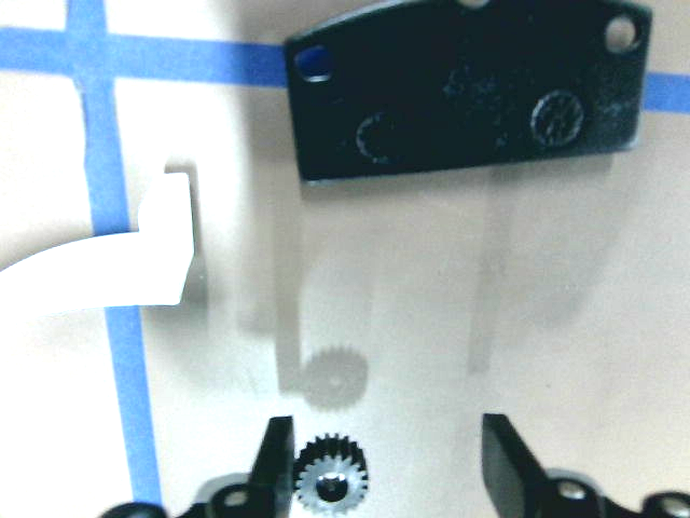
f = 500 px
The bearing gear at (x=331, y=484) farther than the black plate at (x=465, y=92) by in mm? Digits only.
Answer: 30
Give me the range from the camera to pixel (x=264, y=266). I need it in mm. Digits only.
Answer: 146
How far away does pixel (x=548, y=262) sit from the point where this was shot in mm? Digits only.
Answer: 155
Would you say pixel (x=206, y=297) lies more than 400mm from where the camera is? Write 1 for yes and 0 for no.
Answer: 0
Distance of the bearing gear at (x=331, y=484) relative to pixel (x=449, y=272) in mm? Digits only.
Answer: 73
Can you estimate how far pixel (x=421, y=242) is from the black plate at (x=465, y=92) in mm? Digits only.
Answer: 45
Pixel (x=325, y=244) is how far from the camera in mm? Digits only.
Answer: 145
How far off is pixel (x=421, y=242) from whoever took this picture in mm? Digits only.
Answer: 148
